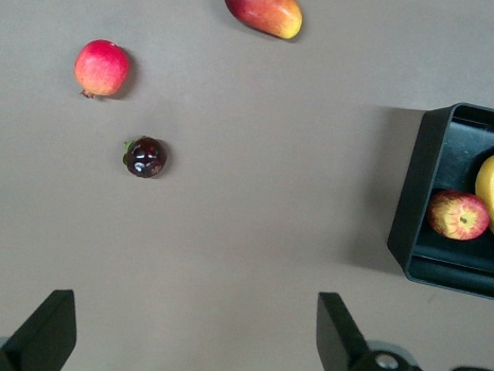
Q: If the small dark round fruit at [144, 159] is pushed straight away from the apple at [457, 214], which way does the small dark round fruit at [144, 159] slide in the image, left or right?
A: Left
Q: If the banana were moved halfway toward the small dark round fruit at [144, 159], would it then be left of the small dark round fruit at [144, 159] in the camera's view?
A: No
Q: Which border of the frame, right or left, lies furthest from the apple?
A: Left
